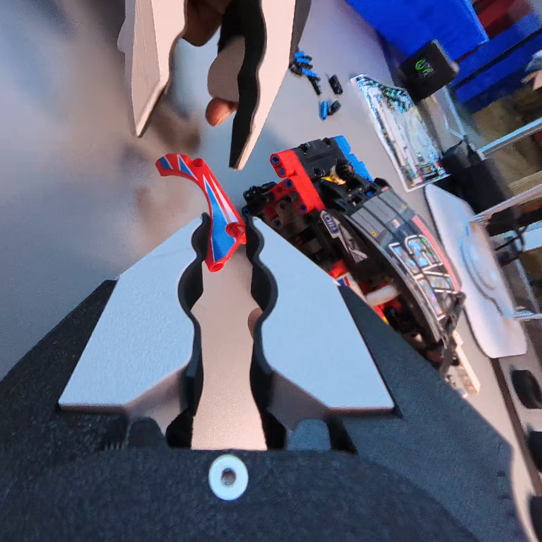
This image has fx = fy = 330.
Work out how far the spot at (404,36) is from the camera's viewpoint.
It's roughly 58.8 cm from the lens.
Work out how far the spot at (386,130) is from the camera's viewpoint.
It's roughly 42.5 cm from the lens.
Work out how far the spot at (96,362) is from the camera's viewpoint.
It's roughly 6.9 cm from the lens.
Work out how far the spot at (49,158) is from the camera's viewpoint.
It's roughly 14.1 cm from the lens.
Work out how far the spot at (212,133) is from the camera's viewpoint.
It's roughly 22.2 cm from the lens.
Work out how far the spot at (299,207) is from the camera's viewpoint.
It's roughly 18.9 cm from the lens.
